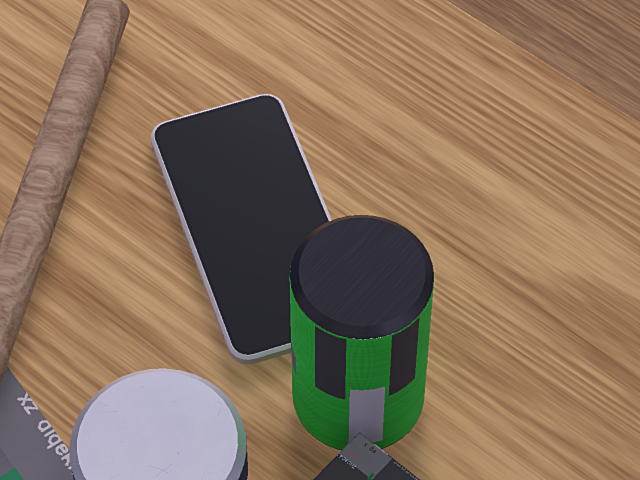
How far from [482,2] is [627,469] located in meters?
1.381

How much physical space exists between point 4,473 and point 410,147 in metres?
0.282

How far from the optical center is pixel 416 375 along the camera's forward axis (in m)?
1.068

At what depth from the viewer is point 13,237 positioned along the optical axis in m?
1.148

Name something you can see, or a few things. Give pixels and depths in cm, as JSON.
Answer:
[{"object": "can", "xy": [360, 330], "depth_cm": 101.0}]

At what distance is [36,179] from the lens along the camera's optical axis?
1.167 metres

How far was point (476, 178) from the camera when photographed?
1.198m

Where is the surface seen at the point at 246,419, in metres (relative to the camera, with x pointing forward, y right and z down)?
(1.121, -0.037, 0.090)

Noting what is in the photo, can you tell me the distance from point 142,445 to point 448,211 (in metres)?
0.221

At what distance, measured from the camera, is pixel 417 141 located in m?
1.211

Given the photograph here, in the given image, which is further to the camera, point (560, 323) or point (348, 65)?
point (348, 65)

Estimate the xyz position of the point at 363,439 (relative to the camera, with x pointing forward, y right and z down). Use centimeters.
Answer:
(108.1, 2.1, 9.6)

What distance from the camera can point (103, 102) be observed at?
4.018 feet

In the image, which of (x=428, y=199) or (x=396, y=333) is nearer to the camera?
(x=396, y=333)

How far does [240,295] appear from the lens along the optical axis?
115.0 centimetres

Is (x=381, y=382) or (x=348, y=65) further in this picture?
(x=348, y=65)

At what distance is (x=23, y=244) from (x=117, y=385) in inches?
4.02

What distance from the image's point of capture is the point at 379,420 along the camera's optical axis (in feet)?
3.547
